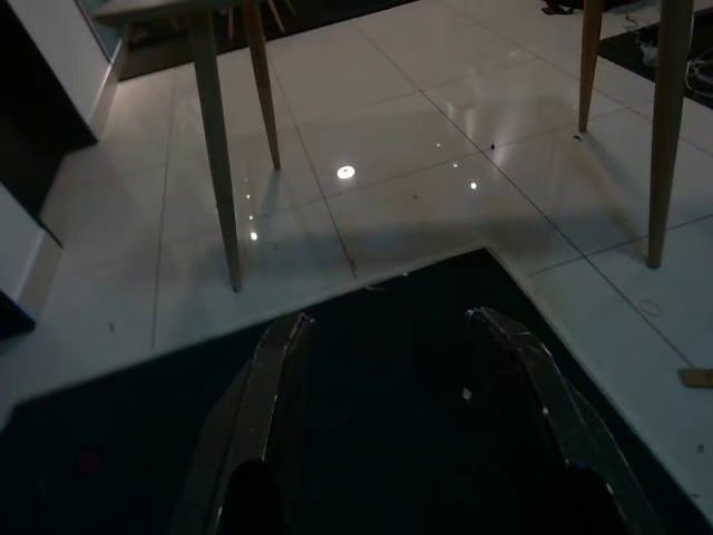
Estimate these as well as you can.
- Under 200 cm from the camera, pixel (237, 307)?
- yes
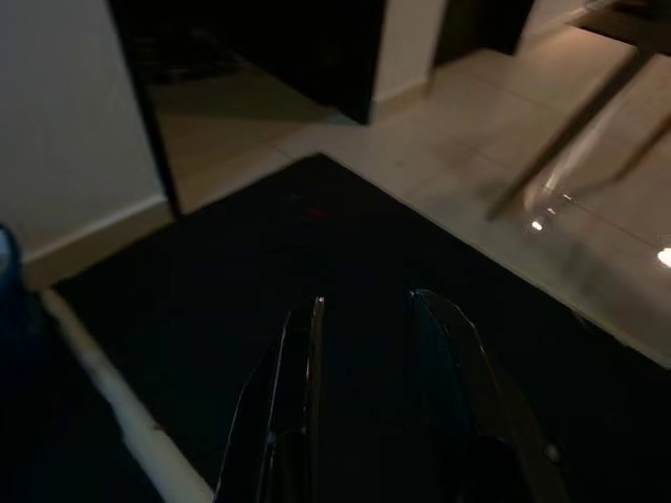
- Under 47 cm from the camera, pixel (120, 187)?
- no
